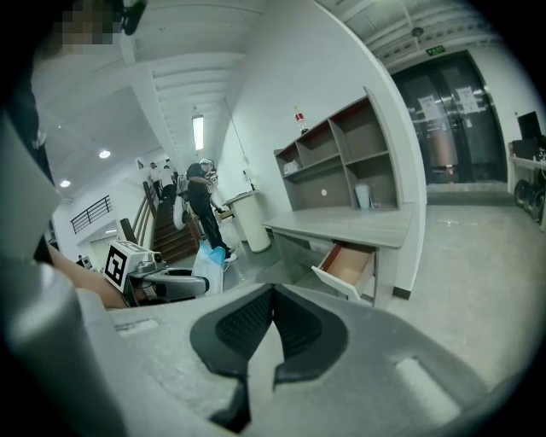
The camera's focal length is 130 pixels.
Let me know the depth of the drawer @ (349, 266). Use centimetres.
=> 49.1
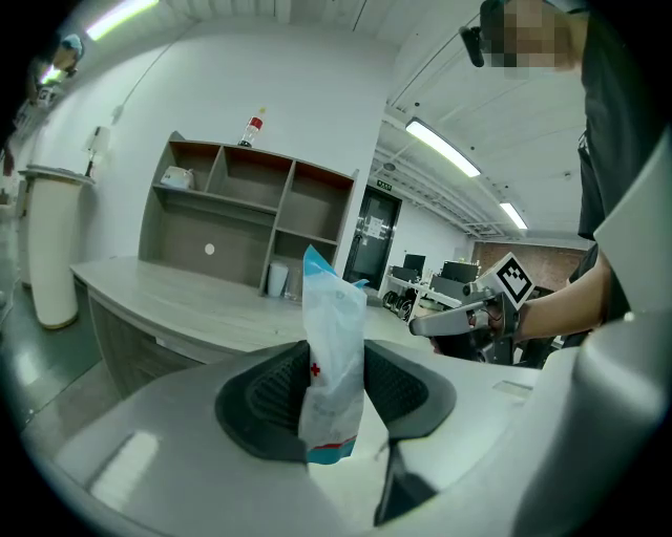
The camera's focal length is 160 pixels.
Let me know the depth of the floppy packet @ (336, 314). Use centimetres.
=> 9.2
